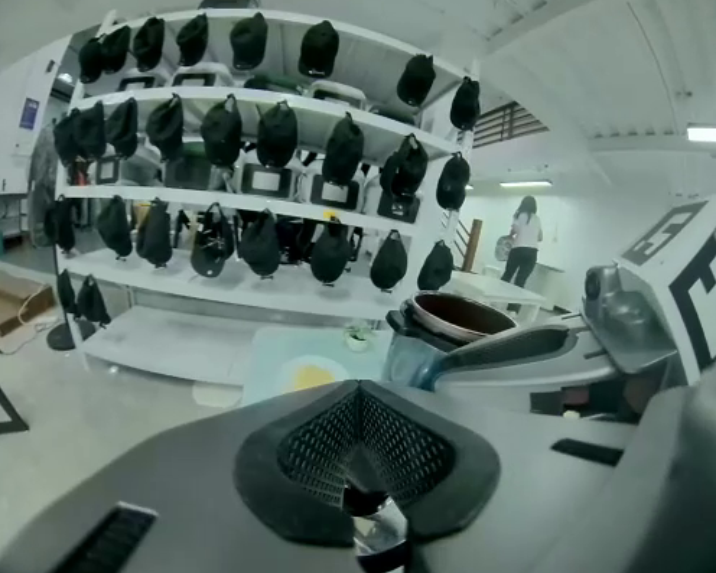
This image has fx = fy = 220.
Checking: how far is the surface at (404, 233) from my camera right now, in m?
0.922 m
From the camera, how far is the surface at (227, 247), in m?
0.755 m
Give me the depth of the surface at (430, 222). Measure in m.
1.216 m
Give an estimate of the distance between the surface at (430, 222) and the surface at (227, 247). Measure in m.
1.062 m
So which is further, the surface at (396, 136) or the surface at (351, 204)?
the surface at (351, 204)
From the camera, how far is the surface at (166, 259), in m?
0.716 m
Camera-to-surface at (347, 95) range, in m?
0.839 m
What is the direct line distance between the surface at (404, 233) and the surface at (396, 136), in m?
0.432 m
